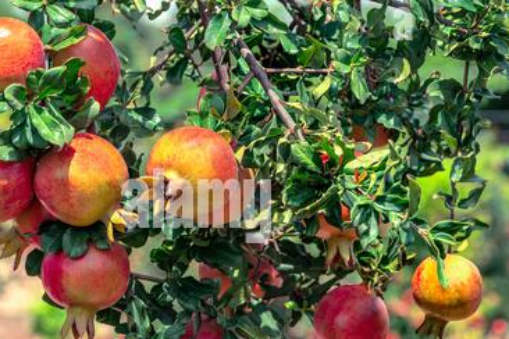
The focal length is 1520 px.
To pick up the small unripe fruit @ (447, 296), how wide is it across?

Around 0.07 meters across.

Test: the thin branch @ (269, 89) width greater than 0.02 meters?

no

